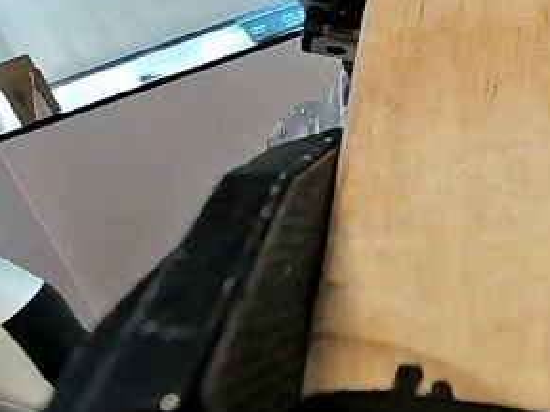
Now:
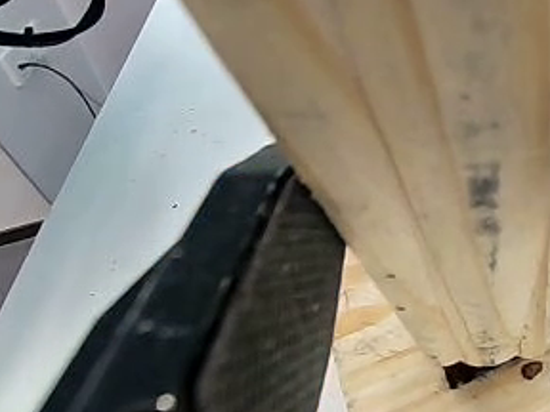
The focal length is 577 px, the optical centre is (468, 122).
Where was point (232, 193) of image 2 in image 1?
on the gripper
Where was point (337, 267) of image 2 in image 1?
on the gripper
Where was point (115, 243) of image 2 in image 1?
out of view
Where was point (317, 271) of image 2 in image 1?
on the gripper
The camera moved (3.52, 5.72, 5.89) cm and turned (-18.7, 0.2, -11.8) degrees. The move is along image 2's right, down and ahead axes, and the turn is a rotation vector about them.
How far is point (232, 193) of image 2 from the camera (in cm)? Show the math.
Same point in image 1: it moves with the camera, so can't triangulate
Estimated depth ≈ 6.9 cm
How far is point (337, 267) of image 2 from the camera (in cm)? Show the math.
Same point in image 1: it moves with the camera, so can't triangulate
Estimated depth ≈ 8.3 cm
